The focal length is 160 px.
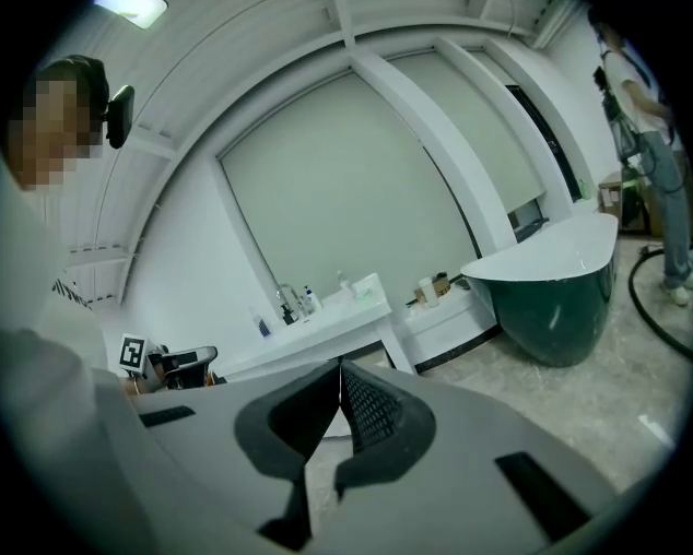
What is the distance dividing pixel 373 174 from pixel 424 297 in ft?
3.130

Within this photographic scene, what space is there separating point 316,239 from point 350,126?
0.943 meters

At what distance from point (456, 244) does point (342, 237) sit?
84.0cm

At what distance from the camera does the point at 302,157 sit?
43.40 inches

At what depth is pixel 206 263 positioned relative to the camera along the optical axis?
1.176 m

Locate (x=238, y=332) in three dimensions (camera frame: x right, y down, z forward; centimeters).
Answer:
(-92.5, 47.5, 122.9)

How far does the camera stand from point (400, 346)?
0.568 meters

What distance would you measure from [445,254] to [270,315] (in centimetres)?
136.4

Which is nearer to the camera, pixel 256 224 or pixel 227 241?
pixel 227 241

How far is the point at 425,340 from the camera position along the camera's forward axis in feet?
3.334

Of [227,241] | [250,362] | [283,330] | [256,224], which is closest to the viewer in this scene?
[250,362]

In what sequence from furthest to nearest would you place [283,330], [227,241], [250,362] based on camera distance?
[227,241] > [283,330] > [250,362]

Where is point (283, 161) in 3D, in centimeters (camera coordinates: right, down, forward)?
(-50.1, -94.0, 112.2)

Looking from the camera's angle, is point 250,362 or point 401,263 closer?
point 250,362

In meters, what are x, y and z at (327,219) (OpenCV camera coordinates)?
(-0.139, -0.428, 1.163)

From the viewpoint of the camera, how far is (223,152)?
1.155 meters

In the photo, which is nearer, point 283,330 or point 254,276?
point 283,330

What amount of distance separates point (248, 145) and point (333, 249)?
1.271 m

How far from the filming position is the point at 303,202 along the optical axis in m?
1.163

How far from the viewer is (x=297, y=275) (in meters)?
1.266

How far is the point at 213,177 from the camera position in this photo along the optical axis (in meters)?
1.055

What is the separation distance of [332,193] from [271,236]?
586mm

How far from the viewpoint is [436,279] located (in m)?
1.091
